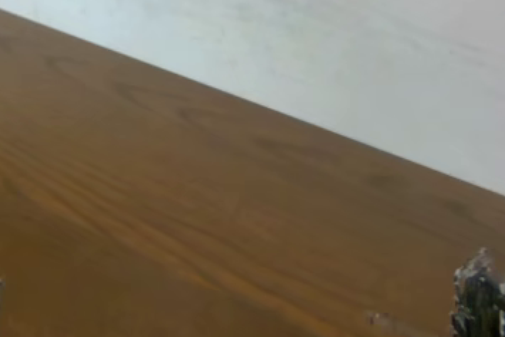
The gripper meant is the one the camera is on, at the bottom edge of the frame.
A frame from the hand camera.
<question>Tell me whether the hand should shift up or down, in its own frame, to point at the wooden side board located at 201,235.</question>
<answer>Move down.</answer>
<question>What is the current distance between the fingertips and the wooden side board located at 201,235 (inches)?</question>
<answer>11.3 inches from the fingertips.</answer>
